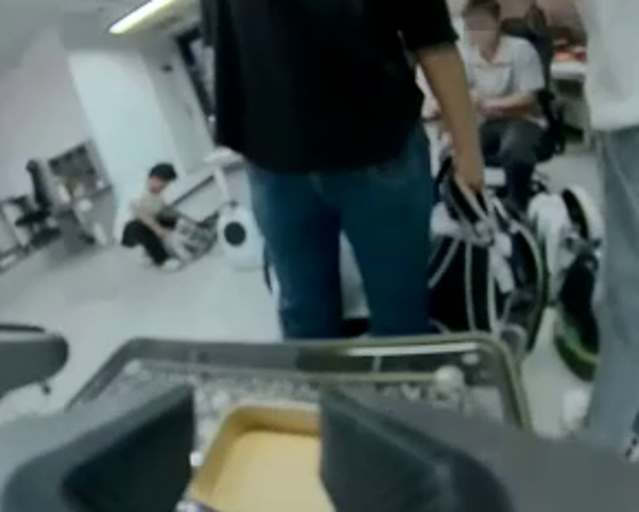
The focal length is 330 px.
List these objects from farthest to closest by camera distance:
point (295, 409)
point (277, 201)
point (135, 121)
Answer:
point (135, 121)
point (277, 201)
point (295, 409)

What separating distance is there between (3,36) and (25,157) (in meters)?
1.68

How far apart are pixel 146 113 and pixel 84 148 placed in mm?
1115

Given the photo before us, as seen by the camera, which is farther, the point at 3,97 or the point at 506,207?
the point at 3,97

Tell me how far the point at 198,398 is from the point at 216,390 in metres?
0.03

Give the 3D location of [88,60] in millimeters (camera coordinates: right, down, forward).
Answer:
(-2670, -2342, 2890)

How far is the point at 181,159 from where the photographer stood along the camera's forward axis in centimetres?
452.5

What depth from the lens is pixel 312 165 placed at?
20.58 inches

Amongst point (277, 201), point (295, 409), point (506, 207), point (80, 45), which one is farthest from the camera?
point (80, 45)

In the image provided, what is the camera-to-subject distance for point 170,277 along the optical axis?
228.0cm

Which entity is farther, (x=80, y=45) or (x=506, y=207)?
(x=80, y=45)

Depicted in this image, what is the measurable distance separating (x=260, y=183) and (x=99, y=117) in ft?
12.21

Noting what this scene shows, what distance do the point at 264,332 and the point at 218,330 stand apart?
26.5 centimetres

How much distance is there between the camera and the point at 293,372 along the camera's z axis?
0.44m

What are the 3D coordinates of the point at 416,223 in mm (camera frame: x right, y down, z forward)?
(178, -58, 605)

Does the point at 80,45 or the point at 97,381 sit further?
the point at 80,45

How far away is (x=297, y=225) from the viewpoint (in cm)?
64.8

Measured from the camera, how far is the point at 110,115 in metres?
3.21

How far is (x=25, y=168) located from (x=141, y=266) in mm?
2854

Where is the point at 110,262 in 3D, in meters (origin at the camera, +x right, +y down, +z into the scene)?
(-2.064, 0.097, 2.860)

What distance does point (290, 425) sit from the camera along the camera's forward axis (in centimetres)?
33.2

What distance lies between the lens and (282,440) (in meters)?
0.33

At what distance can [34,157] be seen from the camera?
319.0 cm
